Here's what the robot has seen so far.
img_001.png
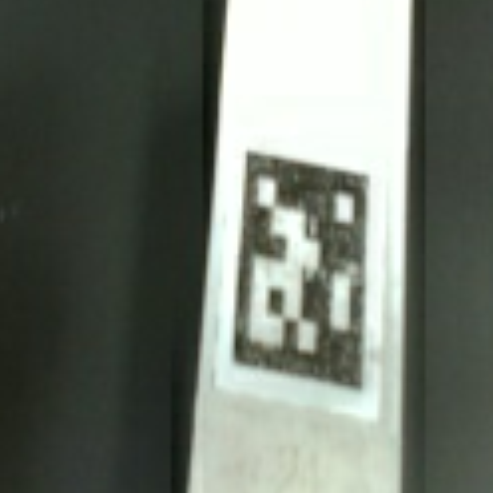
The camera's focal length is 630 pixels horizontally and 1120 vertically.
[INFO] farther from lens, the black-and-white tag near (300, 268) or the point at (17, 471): the point at (17, 471)
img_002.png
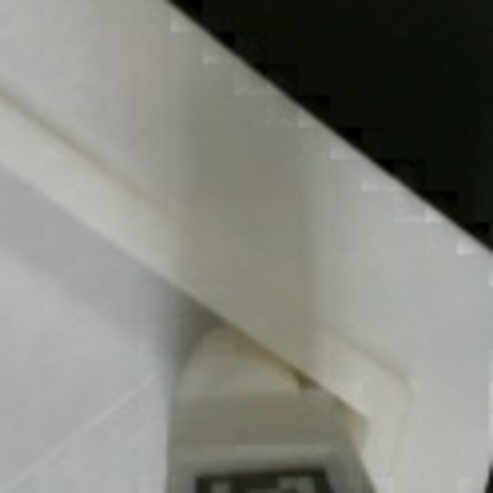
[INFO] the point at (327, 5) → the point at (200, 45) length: 4.2 centimeters
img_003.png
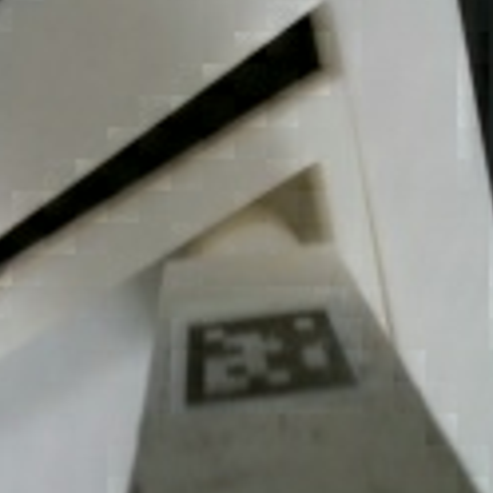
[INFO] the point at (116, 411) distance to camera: 13.7 centimeters
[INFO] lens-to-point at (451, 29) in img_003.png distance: 10.7 centimeters
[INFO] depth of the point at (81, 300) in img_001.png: 12.5 centimeters
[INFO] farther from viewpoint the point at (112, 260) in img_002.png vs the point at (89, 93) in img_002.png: the point at (112, 260) in img_002.png
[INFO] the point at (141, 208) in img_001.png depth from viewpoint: 13.0 centimeters
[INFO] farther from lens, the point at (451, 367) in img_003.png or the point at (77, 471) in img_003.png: the point at (77, 471) in img_003.png
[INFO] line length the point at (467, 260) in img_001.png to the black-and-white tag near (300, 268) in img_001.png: 5.1 centimeters
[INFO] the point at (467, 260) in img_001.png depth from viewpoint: 13.1 centimeters
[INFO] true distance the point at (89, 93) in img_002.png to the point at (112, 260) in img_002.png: 3.4 centimeters
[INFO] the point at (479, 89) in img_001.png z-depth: 13.9 centimeters
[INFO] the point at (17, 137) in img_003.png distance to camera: 10.5 centimeters
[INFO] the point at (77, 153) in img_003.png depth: 10.6 centimeters
